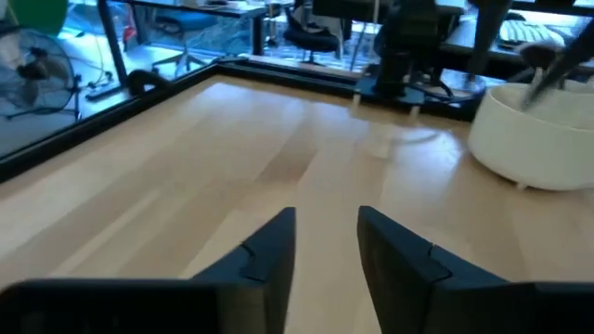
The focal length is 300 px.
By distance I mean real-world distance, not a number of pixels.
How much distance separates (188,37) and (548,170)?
3549 mm

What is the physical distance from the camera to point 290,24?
290.8 centimetres

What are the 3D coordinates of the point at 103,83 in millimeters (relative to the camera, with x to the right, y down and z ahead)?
(-1847, -813, 2803)

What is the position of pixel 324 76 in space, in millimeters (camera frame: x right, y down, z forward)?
(51, -196, 628)

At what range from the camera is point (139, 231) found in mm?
280

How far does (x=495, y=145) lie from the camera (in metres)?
0.374

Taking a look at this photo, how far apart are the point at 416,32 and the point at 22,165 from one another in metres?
0.560

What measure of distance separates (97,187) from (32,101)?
2.622 metres

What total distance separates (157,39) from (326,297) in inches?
155.86

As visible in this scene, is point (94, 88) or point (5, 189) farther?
point (94, 88)

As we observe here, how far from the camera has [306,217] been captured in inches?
12.20

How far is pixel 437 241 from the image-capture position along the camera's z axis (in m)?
0.293

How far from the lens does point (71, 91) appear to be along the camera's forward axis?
228.8cm

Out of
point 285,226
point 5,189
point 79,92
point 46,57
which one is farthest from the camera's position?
point 79,92

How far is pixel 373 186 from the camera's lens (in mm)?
360

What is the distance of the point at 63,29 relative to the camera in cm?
366.9

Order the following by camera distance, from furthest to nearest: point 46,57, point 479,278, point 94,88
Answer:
point 94,88
point 46,57
point 479,278

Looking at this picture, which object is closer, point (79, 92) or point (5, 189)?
point (5, 189)

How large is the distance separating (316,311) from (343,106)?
0.405 meters

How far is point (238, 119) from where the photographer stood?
19.09 inches

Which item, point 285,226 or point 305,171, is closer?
point 285,226

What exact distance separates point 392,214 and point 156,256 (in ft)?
0.763

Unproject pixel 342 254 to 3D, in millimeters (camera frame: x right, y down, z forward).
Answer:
(39, 76, 273)
